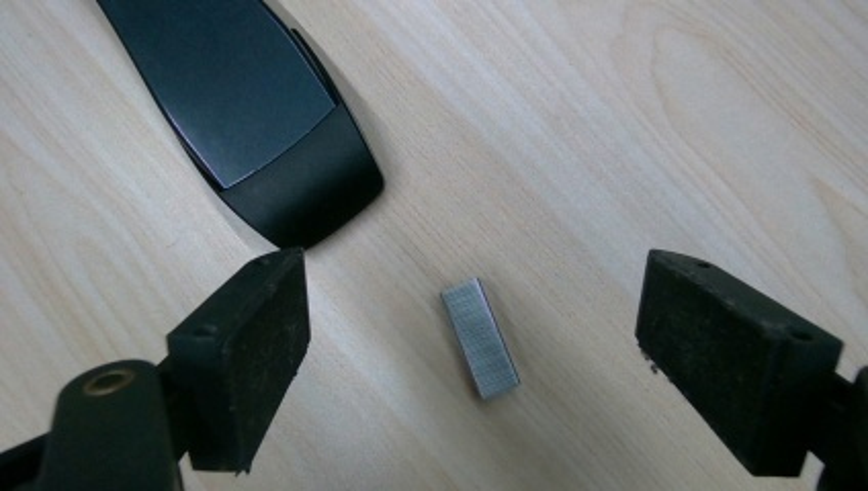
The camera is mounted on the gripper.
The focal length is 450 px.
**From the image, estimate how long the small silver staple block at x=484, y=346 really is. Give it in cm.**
3 cm

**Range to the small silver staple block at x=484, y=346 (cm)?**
13 cm

